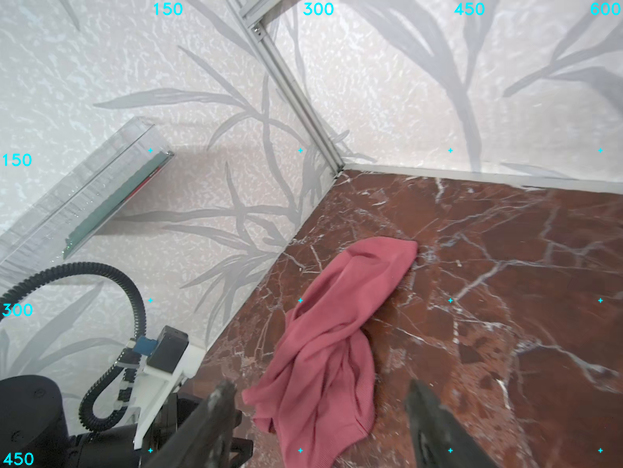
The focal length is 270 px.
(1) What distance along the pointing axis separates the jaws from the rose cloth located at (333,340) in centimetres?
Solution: Only counting the approach direction, the rose cloth located at (333,340) is forward of the fingertip plane by 22.6 cm.
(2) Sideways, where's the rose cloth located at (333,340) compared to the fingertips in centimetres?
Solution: The left-right offset of the rose cloth located at (333,340) with respect to the end effector is 2.8 cm right.
